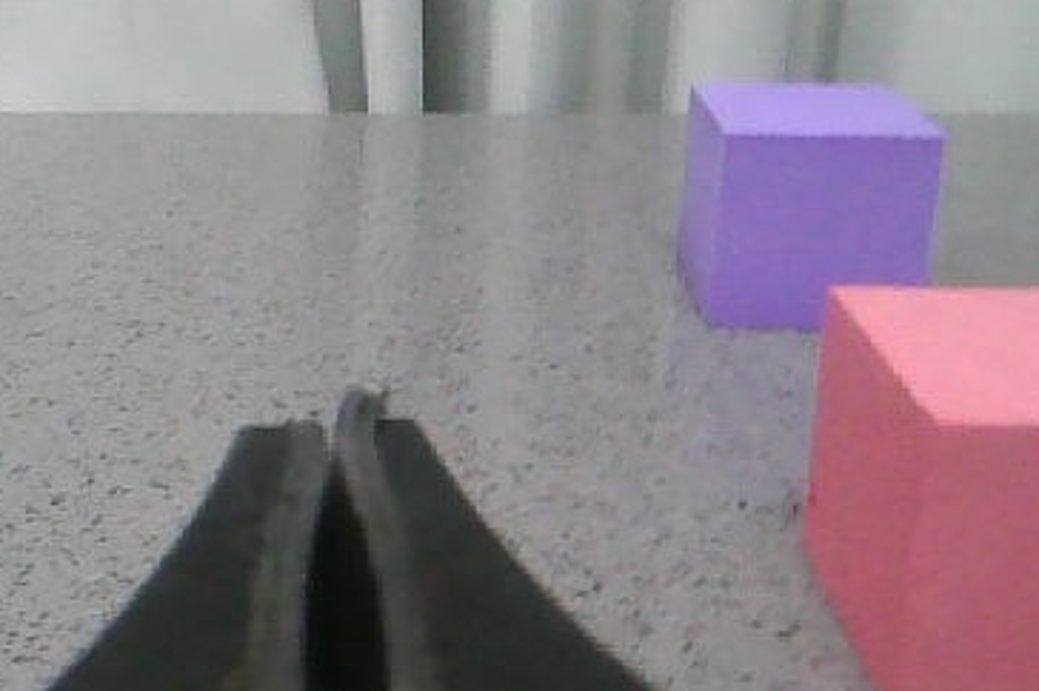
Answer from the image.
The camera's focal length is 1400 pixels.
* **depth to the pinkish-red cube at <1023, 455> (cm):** 23.8
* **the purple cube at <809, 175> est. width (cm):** 7.2
